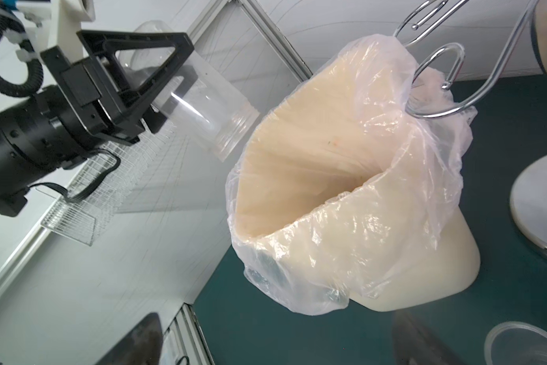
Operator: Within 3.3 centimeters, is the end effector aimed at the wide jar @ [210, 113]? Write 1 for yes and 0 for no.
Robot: 0
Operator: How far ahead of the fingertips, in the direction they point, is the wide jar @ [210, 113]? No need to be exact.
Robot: 19 centimeters.
